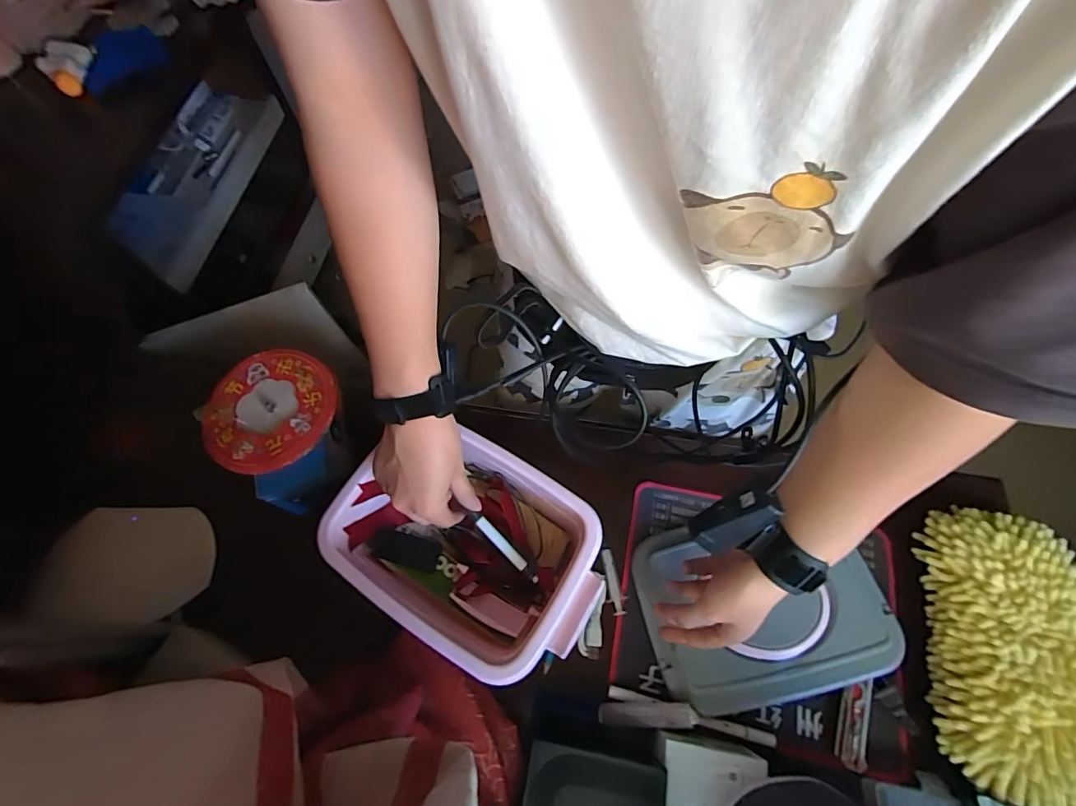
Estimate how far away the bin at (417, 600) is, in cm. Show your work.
Endpoints: (355, 471), (584, 627)
Real size ≈ 29.5 cm
Apparent size = sqrt((584 - 355)^2 + (627 - 471)^2) = 277 px
Focal length ≈ 470 px
Depth = focal length * real size / apparent size = 470 * 29.5 / 277 = 50.1 cm
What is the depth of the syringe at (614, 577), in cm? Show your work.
Endpoints: (604, 547), (619, 616)
Real size ≈ 8.1 cm
Apparent size = sqrt((619 - 604)^2 + (616 - 547)^2) = 71 px
Depth = focal length * real size / apparent size = 470 * 8.1 / 71 = 53.6 cm
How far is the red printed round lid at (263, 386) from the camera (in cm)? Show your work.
Endpoints: (199, 412), (337, 412)
Real size ≈ 16.2 cm
Apparent size = 337 - 199 = 138 px
Depth = focal length * real size / apparent size = 470 * 16.2 / 138 = 55.2 cm
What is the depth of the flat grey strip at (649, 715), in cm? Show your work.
Endpoints: (598, 712), (698, 716)
Real size ≈ 10.0 cm
Apparent size = sqrt((698 - 598)^2 + (716 - 712)^2) = 100 px
Depth = focal length * real size / apparent size = 470 * 10.0 / 100 = 47.0 cm
